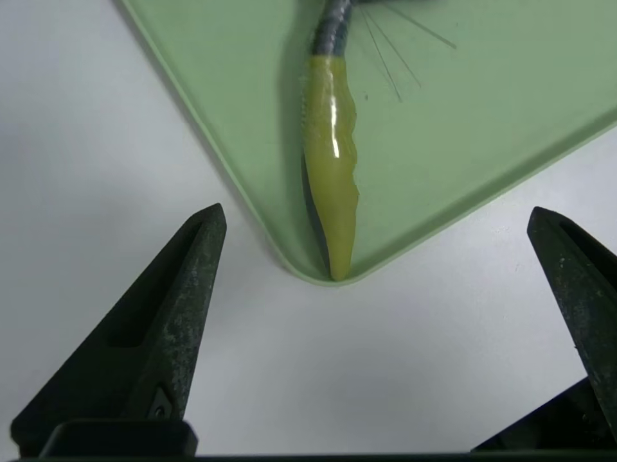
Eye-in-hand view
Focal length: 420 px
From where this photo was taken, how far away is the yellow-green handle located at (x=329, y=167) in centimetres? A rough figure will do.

21 centimeters.

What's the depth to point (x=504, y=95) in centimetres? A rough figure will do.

24 centimeters.

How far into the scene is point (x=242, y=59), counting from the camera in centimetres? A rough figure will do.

23 centimeters.

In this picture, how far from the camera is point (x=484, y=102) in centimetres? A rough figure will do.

24 centimeters.

